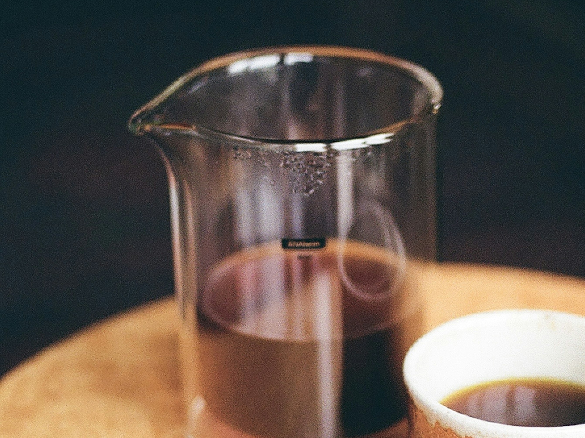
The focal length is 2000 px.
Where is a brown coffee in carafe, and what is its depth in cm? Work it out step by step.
Location: (307, 342)
Edges: (196, 365), (418, 316)
Size in pixels = sqrt((418 - 196)^2 + (365 - 316)^2) = 227 px
Real size: about 7.5 cm
Depth = focal length * real size / size in pixels = 2000 * 7.5 / 227 = 66.1 cm
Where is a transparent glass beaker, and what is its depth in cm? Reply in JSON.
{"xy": [299, 252], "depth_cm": 65.5}
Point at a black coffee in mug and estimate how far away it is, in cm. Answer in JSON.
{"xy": [533, 402], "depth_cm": 63.8}
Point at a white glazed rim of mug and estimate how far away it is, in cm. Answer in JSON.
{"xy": [485, 375], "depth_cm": 65.2}
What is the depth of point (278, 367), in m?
0.66
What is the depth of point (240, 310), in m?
0.66
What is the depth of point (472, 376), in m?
0.65
